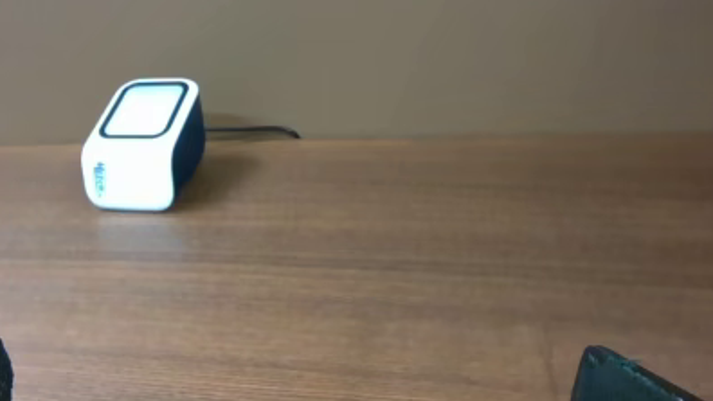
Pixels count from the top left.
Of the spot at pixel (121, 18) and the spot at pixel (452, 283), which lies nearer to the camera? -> spot at pixel (452, 283)
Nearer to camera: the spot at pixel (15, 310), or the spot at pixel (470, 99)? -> spot at pixel (15, 310)
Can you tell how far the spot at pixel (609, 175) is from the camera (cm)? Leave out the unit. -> 53.7
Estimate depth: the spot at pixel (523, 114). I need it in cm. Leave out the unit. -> 61.3
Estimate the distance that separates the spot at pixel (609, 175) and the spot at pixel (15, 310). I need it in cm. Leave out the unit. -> 49.5
